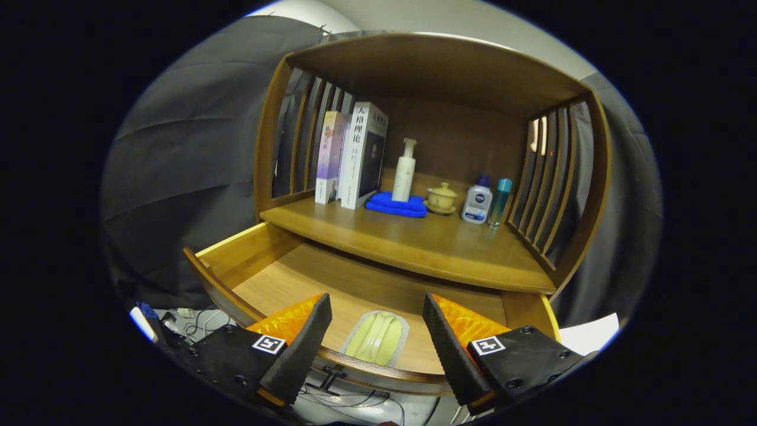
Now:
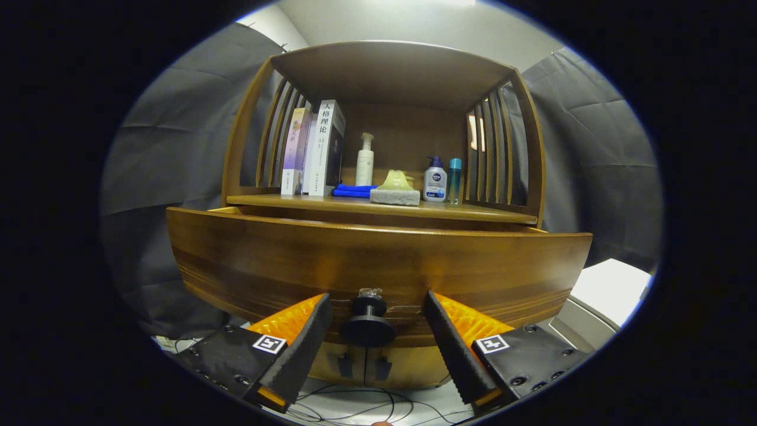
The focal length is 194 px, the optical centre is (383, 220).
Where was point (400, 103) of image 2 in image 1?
[453, 100]
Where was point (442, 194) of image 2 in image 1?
[482, 217]
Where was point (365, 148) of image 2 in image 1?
[406, 155]
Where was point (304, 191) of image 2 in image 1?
[338, 198]
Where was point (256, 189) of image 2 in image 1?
[289, 196]
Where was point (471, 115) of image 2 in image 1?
[534, 123]
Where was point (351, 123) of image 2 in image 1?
[395, 120]
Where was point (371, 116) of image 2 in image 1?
[417, 115]
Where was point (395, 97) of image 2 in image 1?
[447, 94]
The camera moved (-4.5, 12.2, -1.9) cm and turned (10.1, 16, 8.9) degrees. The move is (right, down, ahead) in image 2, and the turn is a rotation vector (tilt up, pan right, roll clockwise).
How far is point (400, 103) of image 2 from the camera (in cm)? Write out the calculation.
Same point in image 1: (453, 100)
Lens distortion: too large to triangulate
Estimated depth ≈ 52.3 cm
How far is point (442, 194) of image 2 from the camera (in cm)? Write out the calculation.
Same point in image 1: (482, 217)
Lens distortion: too large to triangulate
Estimated depth ≈ 49.5 cm
